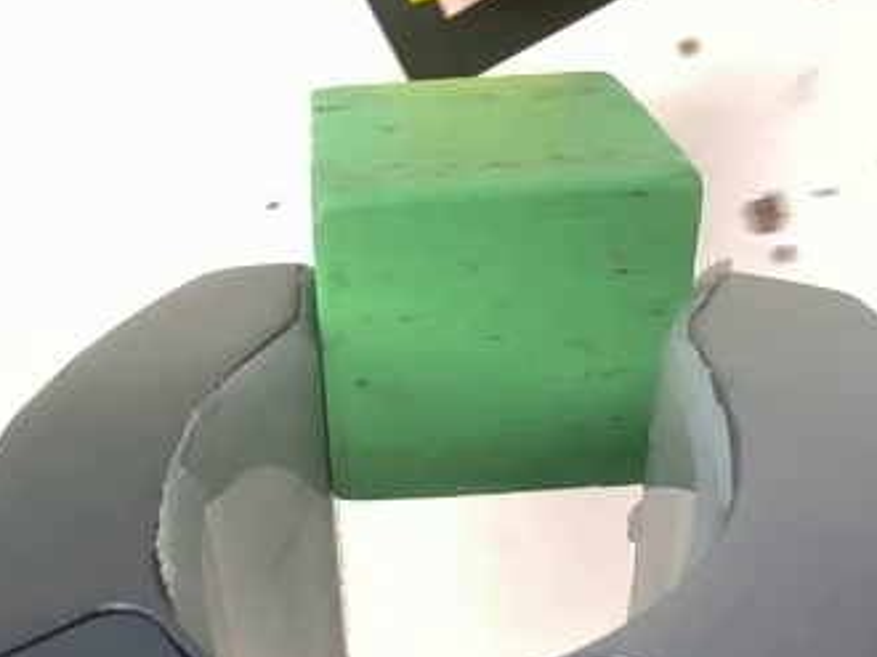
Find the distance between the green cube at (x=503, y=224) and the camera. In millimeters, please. around 101 millimeters
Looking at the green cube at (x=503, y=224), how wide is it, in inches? around 1.5 inches
